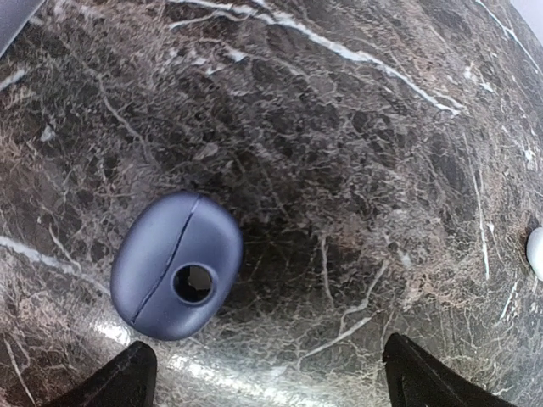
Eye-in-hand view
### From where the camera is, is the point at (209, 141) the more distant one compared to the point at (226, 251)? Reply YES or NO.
YES

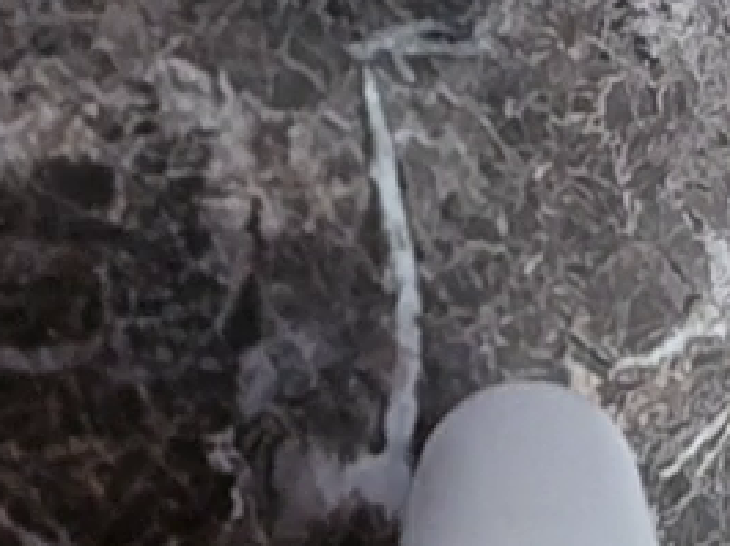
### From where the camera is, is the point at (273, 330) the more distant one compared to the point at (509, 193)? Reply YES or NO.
NO

